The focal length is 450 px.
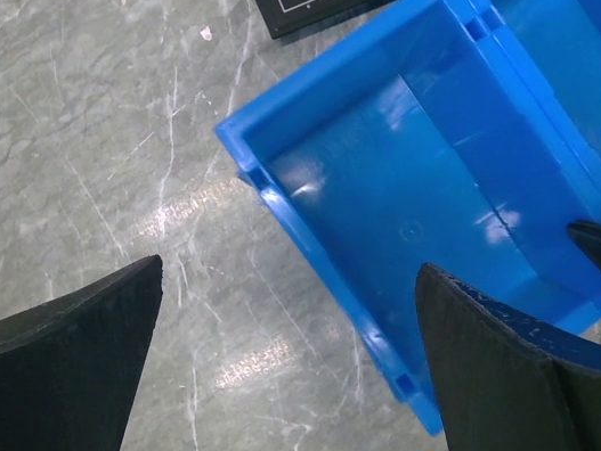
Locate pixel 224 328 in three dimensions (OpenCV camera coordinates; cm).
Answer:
(-6.0, 8.1, 35.2)

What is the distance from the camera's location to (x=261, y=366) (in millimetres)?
354

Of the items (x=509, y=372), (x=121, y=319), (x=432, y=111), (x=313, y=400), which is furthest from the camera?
(x=313, y=400)

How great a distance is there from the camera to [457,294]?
0.360 feet

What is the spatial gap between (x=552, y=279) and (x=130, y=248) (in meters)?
0.320

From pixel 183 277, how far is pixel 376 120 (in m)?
0.195

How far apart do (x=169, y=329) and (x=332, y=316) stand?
0.128 meters

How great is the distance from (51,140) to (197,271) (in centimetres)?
15.1

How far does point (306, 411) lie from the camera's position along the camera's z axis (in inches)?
14.04

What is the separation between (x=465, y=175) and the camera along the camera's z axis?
1.144ft

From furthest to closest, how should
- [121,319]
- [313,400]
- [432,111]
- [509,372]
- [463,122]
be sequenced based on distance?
[313,400], [432,111], [463,122], [121,319], [509,372]

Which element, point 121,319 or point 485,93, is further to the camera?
point 485,93

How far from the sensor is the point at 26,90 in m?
0.340

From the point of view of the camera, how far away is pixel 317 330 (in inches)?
13.94

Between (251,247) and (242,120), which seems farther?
(251,247)

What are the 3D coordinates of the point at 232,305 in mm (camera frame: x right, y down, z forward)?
(-54, 63, 351)

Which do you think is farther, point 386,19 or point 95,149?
point 95,149

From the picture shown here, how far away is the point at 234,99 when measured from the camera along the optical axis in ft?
1.131

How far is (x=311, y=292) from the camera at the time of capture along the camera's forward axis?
1.157 feet

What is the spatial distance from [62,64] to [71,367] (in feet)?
1.052

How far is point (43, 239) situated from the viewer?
34.5cm

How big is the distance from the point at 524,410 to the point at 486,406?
1.6 centimetres

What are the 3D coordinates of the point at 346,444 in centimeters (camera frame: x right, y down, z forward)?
(3.7, 17.6, 35.9)
